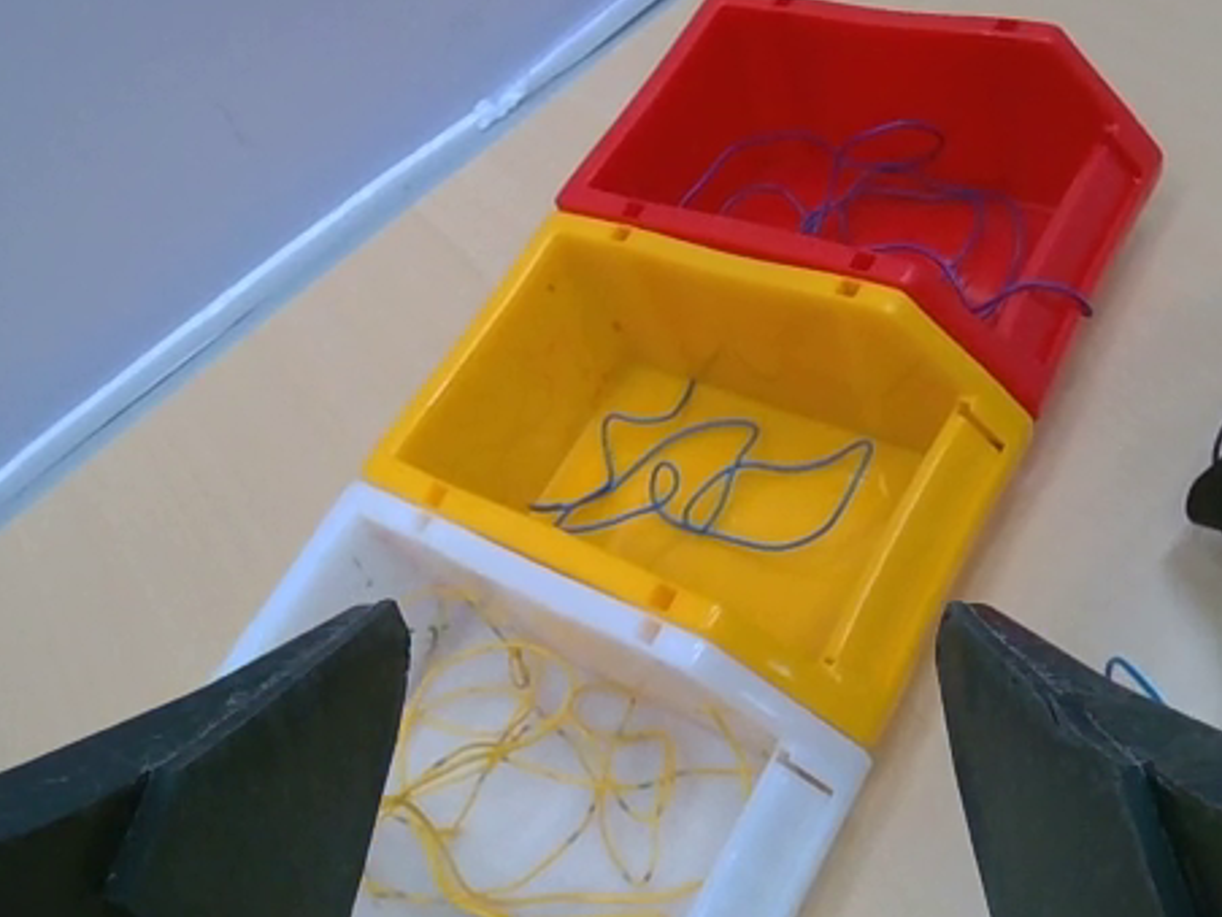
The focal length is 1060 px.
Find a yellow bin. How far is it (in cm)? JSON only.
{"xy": [752, 450], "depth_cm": 39.4}
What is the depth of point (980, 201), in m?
0.420
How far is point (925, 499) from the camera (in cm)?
32.0
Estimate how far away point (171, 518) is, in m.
0.471
